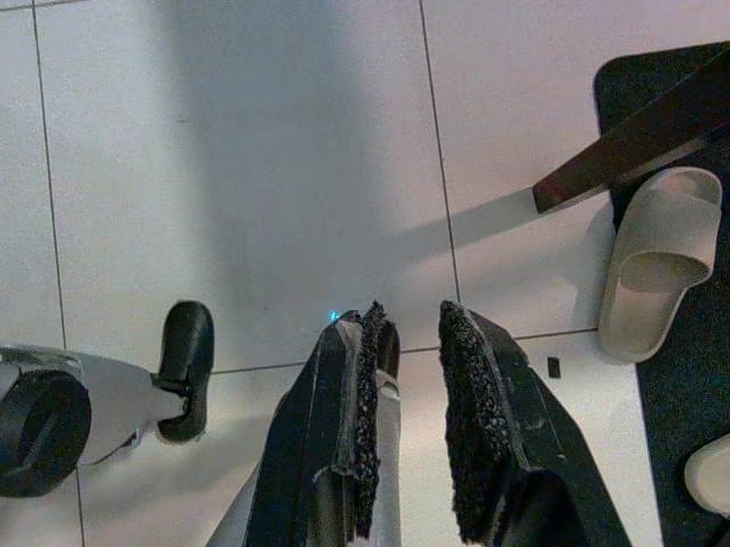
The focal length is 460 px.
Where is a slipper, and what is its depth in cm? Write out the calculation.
Pixel: (656, 261)
Opposite edges: (637, 361), (686, 167)
Span in the image = sqrt((686 - 637)^2 + (361 - 167)^2) = 200 px
True span: about 25.5 cm
Distance from the camera = focal length * true span / span in the image = 460 * 25.5 / 200 = 58.6 cm
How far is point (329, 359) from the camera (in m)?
0.086
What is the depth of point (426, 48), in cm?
66.3
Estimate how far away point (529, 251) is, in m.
0.629
